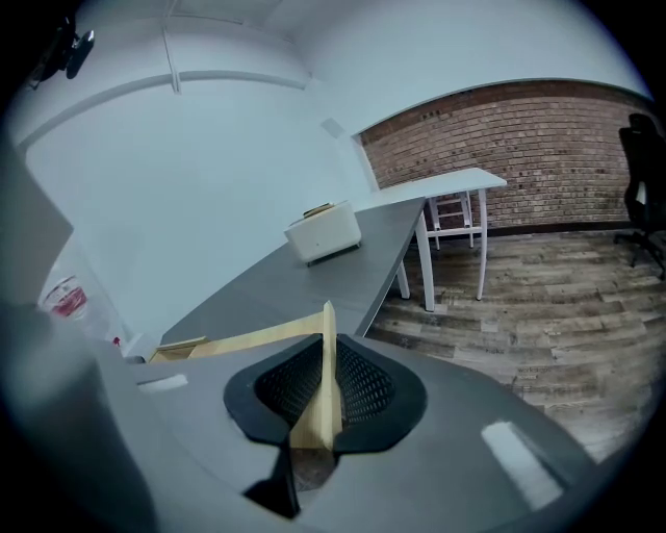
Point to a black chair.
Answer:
[647,178]

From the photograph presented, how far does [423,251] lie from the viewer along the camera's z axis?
760mm

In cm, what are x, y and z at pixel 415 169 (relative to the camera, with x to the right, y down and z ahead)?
(81.5, -93.2, 130.3)

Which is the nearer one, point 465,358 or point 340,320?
point 340,320

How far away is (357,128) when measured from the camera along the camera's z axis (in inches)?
49.19

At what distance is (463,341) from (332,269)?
34.05 inches

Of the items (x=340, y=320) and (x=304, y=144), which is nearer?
(x=340, y=320)

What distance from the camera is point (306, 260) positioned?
1.480ft

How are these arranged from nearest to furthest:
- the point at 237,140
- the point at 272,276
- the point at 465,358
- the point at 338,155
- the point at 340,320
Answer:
the point at 340,320
the point at 272,276
the point at 465,358
the point at 237,140
the point at 338,155

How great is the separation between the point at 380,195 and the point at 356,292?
112.4 cm

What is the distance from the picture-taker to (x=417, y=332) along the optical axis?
857mm

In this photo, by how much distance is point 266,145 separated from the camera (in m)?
0.866

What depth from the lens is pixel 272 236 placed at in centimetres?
91.6

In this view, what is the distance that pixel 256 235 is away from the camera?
2.769 feet

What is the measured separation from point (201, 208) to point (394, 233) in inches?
34.19

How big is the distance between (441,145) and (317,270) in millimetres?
1612

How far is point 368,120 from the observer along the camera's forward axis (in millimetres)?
1155

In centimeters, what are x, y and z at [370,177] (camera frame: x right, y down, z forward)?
(41.1, -93.0, 154.0)
